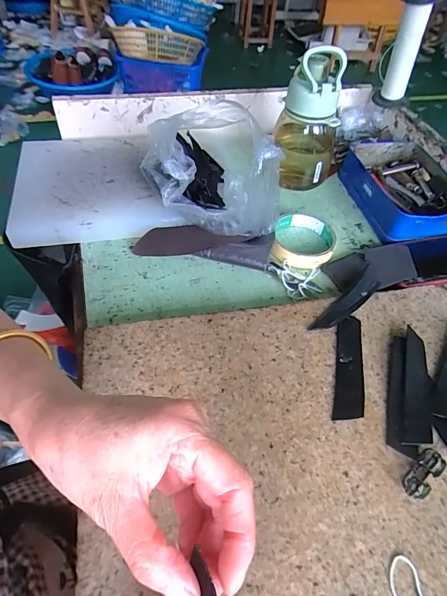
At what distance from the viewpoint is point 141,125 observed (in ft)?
1.918

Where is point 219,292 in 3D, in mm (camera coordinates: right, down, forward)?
(-5, -6, 423)

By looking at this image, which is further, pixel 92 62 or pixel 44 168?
pixel 92 62

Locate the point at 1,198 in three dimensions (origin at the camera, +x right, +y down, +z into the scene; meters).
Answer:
(-0.962, -0.430, 1.585)

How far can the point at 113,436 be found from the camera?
167mm

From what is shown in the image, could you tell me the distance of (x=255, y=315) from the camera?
1.238 ft

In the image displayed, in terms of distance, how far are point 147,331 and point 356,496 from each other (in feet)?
0.736

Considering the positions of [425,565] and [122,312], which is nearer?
[425,565]

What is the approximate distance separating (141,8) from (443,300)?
263.0cm

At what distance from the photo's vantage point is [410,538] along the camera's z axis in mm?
263

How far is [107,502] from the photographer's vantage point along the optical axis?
0.163 metres

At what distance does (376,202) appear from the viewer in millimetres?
521

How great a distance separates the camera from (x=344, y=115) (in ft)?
2.164

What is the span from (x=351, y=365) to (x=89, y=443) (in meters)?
0.254

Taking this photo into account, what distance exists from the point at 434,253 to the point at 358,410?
33.3 cm

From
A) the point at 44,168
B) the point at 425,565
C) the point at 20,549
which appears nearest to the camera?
the point at 425,565

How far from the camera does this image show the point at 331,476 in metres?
0.285

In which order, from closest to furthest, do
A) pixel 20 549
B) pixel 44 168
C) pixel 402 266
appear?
pixel 20 549
pixel 402 266
pixel 44 168

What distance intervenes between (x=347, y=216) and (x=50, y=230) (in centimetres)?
40.4

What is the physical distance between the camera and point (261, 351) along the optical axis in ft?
1.150

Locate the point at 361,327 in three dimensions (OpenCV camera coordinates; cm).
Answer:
(14.2, 3.1, 37.8)

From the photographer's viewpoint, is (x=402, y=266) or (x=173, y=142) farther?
(x=402, y=266)

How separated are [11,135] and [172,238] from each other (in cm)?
196.2
